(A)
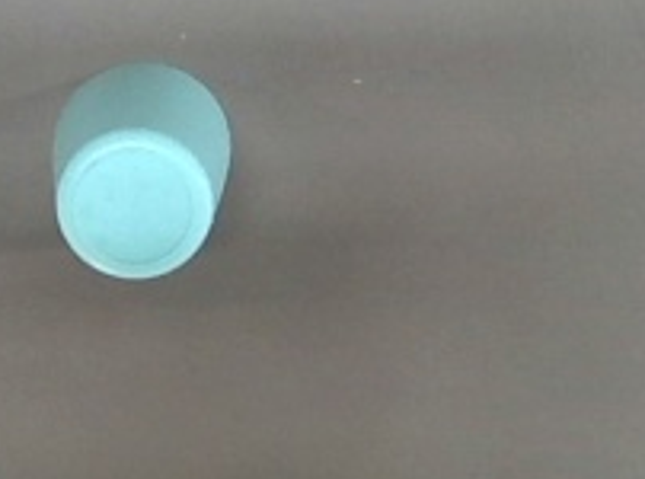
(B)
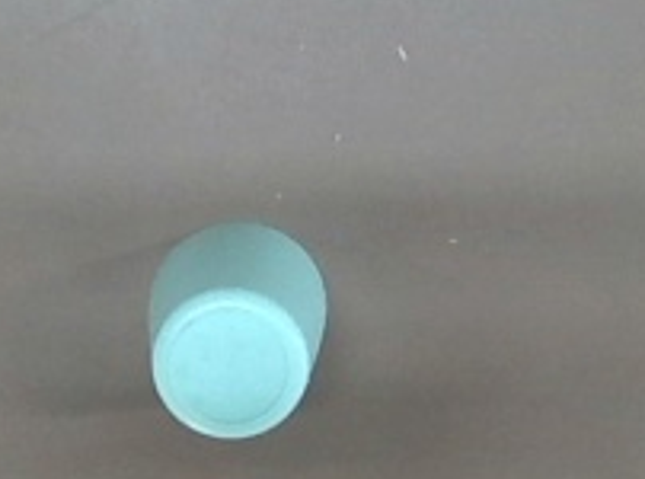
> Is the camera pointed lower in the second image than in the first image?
No.
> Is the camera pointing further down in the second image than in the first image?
No.
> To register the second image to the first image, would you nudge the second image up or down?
Up.
